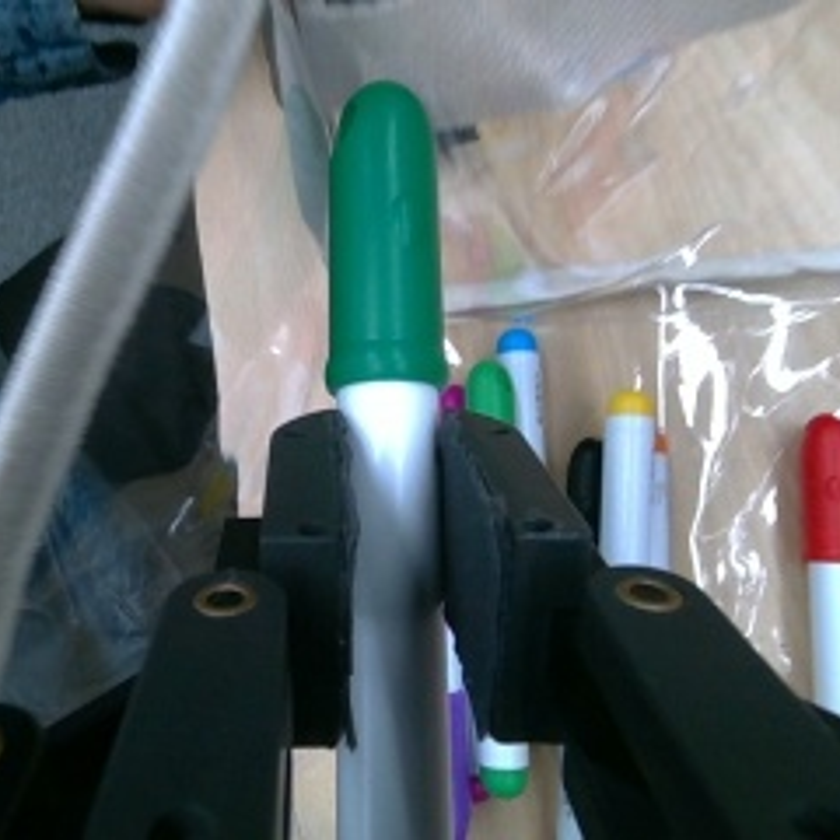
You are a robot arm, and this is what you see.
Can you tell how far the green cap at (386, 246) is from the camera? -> 4.4 inches, roughly.
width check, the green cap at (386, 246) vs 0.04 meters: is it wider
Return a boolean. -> False
